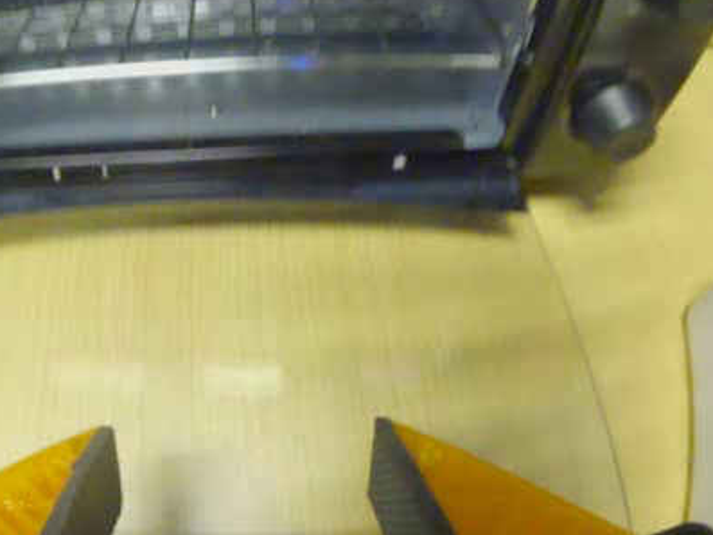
The spot at (x=279, y=313) lies at roughly 220 millimetres from the camera.
Between the spot at (x=487, y=20) and the spot at (x=570, y=264), the more distant from the lens is the spot at (x=570, y=264).
The segment joining the spot at (x=570, y=264) and the spot at (x=11, y=164) has a length of 239 millimetres.
The estimated depth of the spot at (x=343, y=322) from the camera is 220 millimetres.
A straight line from the spot at (x=631, y=105) to the spot at (x=487, y=20) would be 69 millimetres long.
Judging by eye, the spot at (x=584, y=279) is 242 millimetres from the camera.
The depth at the spot at (x=11, y=164) is 202 millimetres.
The distance from the camera to the spot at (x=631, y=105) comes out to 195 millimetres.
